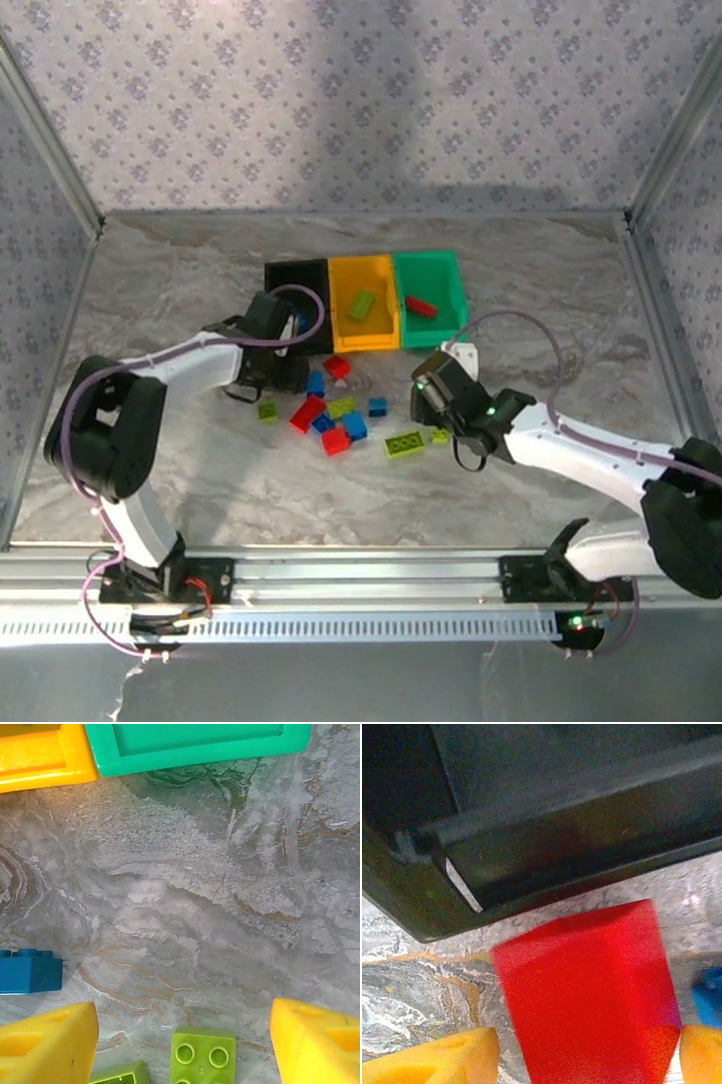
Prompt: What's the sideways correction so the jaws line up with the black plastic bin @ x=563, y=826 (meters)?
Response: 0.005 meters left.

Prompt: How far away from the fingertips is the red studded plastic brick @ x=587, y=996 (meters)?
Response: 0.025 meters.

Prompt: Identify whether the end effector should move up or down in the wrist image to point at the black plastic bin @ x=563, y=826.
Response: Up.

